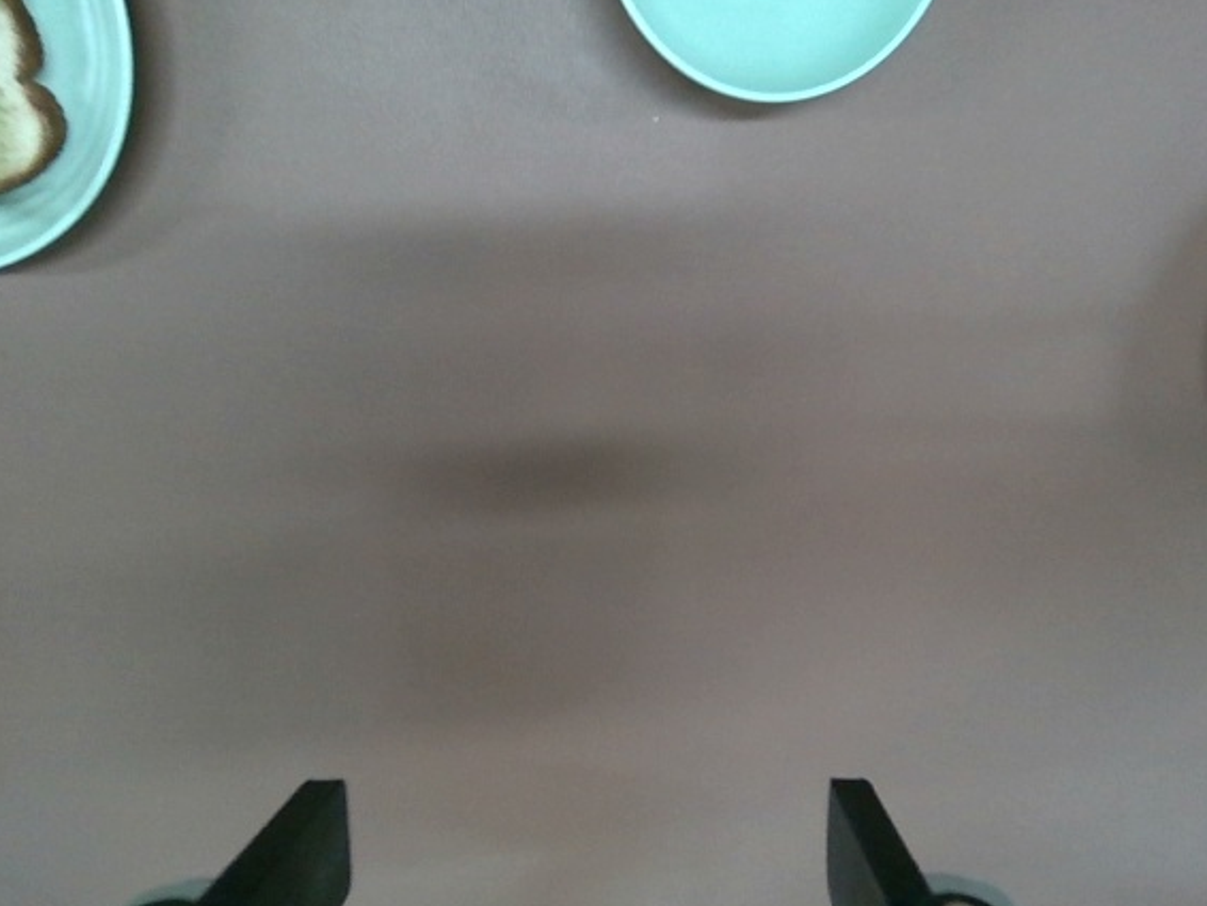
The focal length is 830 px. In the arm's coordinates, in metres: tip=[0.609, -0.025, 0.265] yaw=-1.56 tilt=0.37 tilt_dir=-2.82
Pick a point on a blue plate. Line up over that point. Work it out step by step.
Blue plate: pixel (77, 7)
Where the gripper would land: (553, 385)
Offset right in the image ≈ -0.173 m
Offset up in the image ≈ 0.164 m
Image right, in the arm's axes = (cos(yaw), sin(yaw)) = (cos(-1.56), sin(-1.56)) = (0.011, -1.000)
Image up, in the arm's axes = (-sin(yaw), cos(yaw)) = (1.000, 0.011)
Move = offset right × image right + offset up × image up = -0.173 × (0.011, -1.000) + 0.164 × (1.000, 0.011) = (0.162, 0.175) m
Goal = tip + move = (0.609, -0.025) + (0.162, 0.175) = (0.771, 0.150) m
Length of the move = √(0.162² + 0.175²) = 0.238 m
Lined up before moving (within 0.02 m)? 0.238 ≥ 0.02, so no
